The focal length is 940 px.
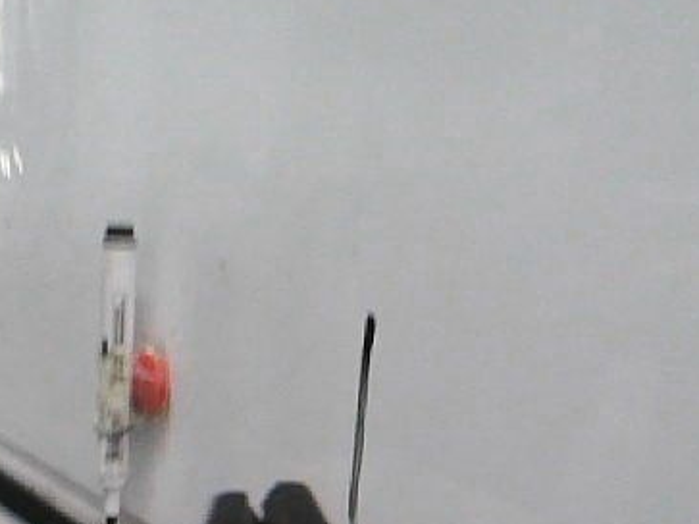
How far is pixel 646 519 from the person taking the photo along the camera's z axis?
0.279m

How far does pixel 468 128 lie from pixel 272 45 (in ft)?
0.321

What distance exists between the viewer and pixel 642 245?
0.277 m

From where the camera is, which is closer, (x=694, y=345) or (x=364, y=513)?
(x=694, y=345)

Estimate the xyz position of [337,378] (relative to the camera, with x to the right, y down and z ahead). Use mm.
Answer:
(-4, 44, 355)

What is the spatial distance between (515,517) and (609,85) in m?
0.137

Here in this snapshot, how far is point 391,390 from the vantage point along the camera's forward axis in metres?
0.338

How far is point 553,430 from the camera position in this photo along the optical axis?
297mm

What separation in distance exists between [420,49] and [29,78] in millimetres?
259

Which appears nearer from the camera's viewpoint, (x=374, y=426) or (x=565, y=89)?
(x=565, y=89)

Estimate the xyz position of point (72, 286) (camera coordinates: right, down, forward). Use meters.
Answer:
(-0.142, 0.012, 0.473)

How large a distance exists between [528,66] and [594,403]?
4.09 inches

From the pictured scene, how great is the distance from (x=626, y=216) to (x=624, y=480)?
0.252 feet

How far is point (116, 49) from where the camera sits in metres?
0.440

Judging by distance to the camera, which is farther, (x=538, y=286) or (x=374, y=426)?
(x=374, y=426)

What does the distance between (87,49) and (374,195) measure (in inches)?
7.76

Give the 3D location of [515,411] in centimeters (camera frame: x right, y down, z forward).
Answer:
(5.3, 4.8, 30.5)

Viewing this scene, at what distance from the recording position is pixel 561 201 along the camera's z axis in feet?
0.960

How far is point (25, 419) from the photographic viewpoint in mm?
516

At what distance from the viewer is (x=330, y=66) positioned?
0.350m

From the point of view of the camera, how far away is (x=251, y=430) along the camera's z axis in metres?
0.389

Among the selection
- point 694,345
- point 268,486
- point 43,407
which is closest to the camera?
point 694,345

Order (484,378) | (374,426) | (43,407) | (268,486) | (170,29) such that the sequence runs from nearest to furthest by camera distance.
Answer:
1. (484,378)
2. (374,426)
3. (268,486)
4. (170,29)
5. (43,407)
